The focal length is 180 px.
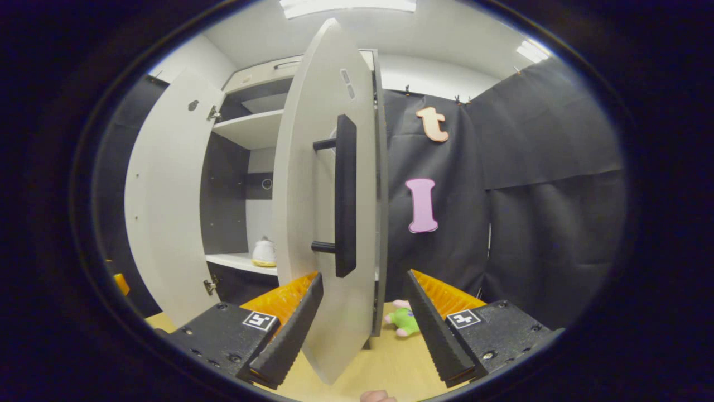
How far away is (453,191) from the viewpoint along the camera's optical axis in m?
0.861

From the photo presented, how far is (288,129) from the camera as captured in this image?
0.135m

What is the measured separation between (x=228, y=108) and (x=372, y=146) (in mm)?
531

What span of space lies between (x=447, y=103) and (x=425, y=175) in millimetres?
670

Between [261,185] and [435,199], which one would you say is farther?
[435,199]

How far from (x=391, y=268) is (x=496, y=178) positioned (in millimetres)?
800

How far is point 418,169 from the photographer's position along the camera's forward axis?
0.903 m

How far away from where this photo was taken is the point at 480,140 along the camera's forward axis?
2.702 ft

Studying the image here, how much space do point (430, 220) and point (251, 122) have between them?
907mm

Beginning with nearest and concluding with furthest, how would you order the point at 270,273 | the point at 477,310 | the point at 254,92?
the point at 477,310 → the point at 270,273 → the point at 254,92

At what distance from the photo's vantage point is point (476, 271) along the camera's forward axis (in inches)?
31.16

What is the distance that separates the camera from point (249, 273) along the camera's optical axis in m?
0.567

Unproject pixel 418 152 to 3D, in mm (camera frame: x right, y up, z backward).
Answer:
(341, 327, -905)

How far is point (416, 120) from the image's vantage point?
91.8 cm

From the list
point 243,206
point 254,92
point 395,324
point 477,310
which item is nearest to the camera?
point 477,310

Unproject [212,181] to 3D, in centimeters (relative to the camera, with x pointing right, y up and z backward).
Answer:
(-43.6, 8.1, -39.8)

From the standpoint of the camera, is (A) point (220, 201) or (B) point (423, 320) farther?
(A) point (220, 201)

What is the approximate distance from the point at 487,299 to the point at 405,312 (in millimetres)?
688

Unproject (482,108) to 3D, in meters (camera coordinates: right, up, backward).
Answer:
(0.801, 0.698, -0.740)

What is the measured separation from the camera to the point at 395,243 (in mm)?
873

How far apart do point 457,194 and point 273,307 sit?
38.84 inches

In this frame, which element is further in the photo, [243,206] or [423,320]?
[243,206]

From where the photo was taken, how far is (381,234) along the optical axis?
34.9 centimetres
